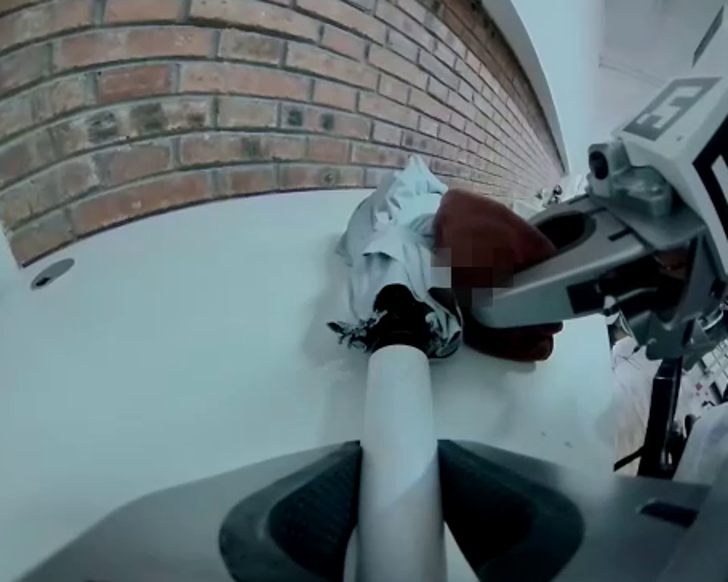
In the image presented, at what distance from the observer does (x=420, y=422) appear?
0.091m

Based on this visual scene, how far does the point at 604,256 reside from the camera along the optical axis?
0.264 feet

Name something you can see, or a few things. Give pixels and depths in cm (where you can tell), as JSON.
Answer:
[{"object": "black collar", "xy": [404, 323], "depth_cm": 12.5}, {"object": "brick wall", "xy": [256, 71]}]

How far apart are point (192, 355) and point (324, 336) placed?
3.64 inches

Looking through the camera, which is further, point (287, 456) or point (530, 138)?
point (530, 138)

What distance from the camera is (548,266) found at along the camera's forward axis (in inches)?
4.21

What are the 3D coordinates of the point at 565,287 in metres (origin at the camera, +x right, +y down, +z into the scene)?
(0.098, -0.004, 0.095)

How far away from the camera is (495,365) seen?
0.547 ft

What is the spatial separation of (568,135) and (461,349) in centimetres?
277.9

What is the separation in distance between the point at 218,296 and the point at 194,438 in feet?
0.415

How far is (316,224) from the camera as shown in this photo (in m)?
0.369

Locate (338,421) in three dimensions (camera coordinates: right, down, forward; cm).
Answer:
(-1.6, 7.2, 12.3)

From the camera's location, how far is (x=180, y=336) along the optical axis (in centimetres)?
15.8

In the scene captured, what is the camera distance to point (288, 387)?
5.44 inches

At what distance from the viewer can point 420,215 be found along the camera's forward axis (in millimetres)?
174

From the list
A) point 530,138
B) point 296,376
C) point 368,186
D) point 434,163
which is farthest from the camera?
point 530,138

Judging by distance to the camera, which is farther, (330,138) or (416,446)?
(330,138)

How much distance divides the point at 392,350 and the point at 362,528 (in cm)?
7.7
